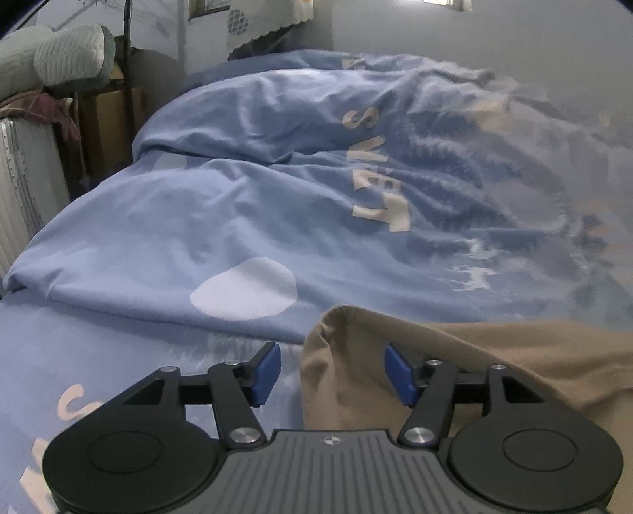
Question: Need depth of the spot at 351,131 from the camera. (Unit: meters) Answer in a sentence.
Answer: The spot at 351,131 sits 0.428 metres from the camera.

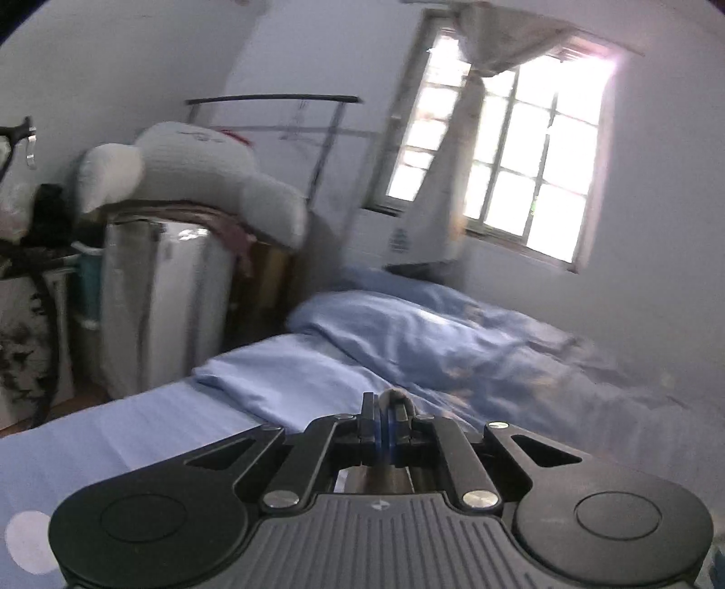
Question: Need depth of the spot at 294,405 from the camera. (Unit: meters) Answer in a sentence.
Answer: The spot at 294,405 sits 0.657 metres from the camera.

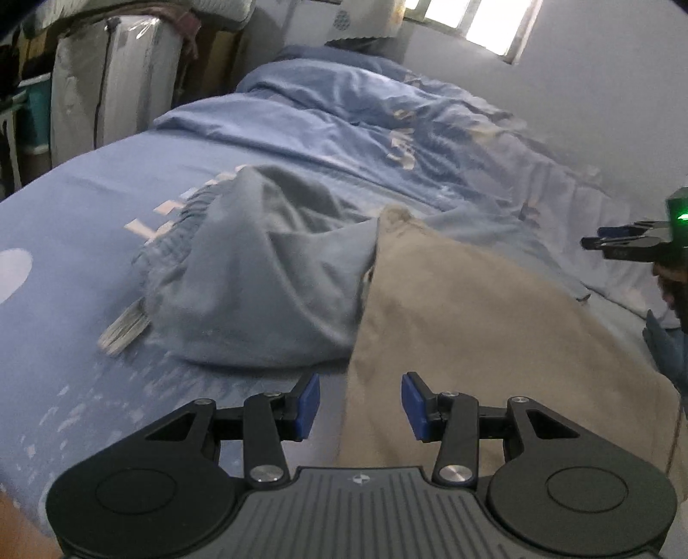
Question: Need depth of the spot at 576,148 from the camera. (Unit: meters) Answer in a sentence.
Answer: The spot at 576,148 sits 1.056 metres from the camera.

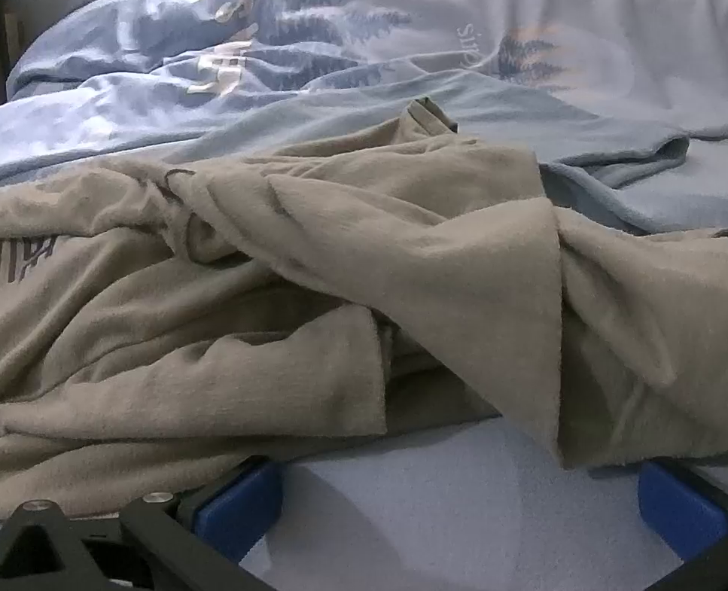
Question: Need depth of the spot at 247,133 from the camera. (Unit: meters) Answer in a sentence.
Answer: The spot at 247,133 sits 0.412 metres from the camera.

